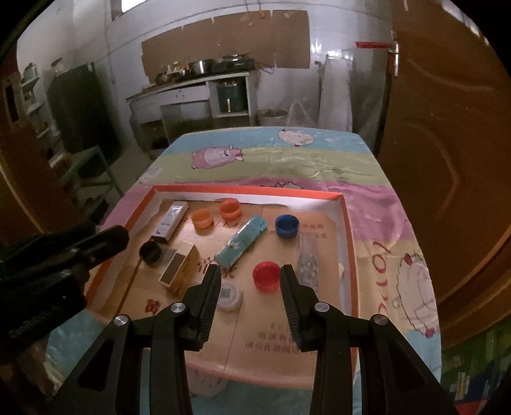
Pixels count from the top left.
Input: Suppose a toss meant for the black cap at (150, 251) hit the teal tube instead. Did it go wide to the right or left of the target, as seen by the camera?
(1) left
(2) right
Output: 2
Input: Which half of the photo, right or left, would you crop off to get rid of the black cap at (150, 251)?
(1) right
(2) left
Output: 2
